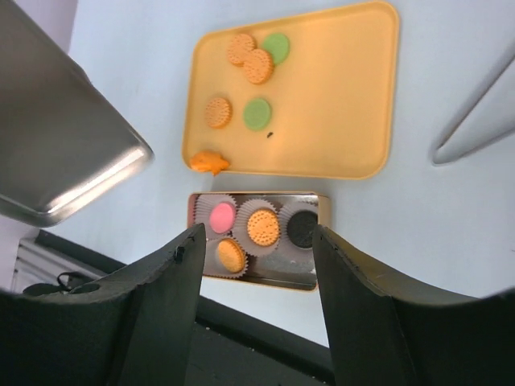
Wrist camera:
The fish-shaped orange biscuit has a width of 0.031 meters.
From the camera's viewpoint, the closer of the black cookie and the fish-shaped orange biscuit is the black cookie.
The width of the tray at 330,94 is 0.219 meters.
